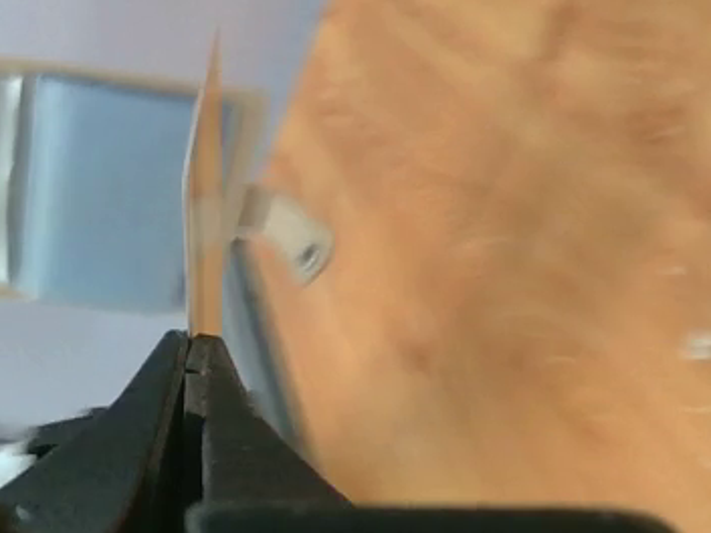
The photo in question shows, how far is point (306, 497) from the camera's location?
0.080 metres

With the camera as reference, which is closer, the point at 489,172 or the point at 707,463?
the point at 707,463

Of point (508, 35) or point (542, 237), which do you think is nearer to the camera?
point (542, 237)

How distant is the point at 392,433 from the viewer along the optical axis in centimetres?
44.3

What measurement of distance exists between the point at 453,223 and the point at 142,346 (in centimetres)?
51.7

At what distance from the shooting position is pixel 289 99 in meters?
0.687

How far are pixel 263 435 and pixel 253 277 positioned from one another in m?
0.592

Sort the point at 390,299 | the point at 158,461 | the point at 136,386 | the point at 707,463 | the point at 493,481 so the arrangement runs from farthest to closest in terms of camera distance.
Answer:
the point at 390,299 > the point at 493,481 > the point at 707,463 > the point at 136,386 > the point at 158,461

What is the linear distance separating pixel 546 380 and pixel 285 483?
10.92 inches

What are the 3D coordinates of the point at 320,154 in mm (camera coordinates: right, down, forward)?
(-26, -78, 608)

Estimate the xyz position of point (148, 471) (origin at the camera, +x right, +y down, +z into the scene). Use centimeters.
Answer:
(-2.0, 2.0, 8.3)

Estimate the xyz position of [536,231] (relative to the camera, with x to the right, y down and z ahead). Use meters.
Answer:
(0.072, -0.015, 0.371)

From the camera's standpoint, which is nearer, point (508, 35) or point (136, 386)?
point (136, 386)

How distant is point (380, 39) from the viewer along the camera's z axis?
549 millimetres

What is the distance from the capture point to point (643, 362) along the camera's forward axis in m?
0.305

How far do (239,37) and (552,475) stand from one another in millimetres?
501

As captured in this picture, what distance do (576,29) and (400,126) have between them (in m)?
0.147

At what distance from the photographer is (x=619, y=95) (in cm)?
34.1

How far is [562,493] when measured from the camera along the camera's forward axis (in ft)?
1.073

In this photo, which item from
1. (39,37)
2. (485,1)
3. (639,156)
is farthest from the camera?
(39,37)

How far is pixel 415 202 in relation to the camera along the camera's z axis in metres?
0.469

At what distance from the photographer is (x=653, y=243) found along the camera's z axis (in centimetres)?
31.2
